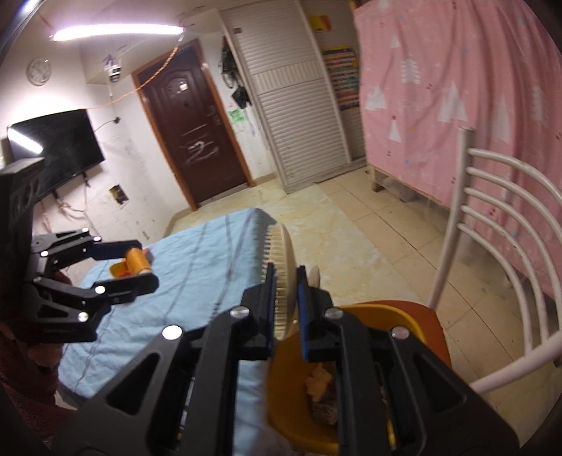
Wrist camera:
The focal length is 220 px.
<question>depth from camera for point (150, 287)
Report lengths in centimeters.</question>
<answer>13.6 centimeters.</answer>
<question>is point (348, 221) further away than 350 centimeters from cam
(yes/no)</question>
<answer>No.</answer>
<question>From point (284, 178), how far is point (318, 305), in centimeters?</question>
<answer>207.7 centimeters.</answer>
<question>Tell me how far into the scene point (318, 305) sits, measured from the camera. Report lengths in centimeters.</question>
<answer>8.5 centimeters.</answer>
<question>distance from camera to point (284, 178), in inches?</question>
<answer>83.1 inches.</answer>
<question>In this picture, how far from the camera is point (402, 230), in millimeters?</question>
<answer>1260 millimeters.</answer>
